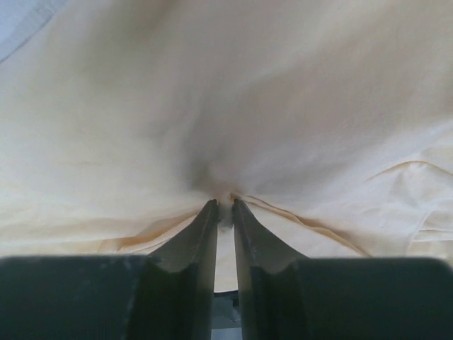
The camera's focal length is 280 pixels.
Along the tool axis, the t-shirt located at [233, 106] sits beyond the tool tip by 1 centimetre.
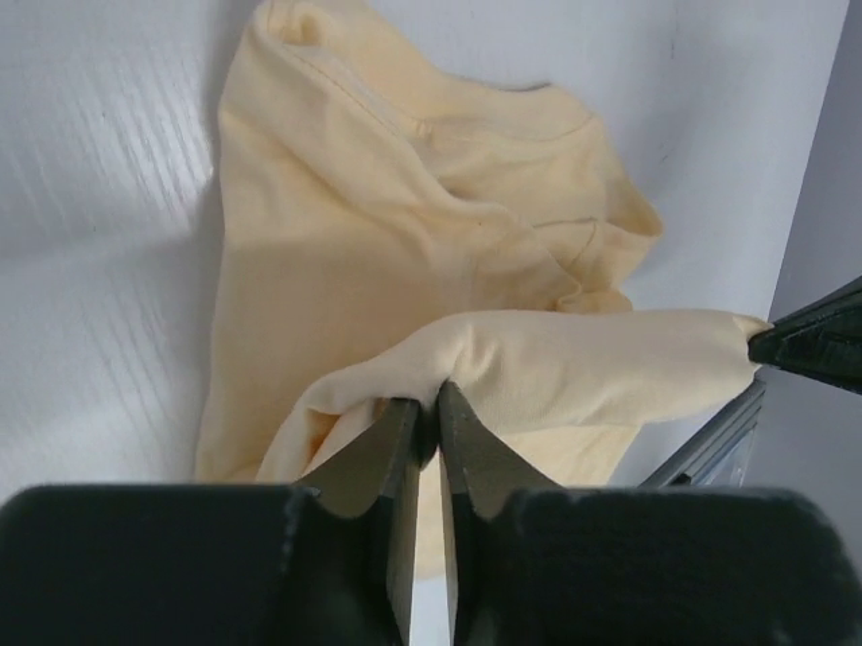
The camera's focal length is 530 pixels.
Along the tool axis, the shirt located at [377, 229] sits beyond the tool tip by 9 centimetres.
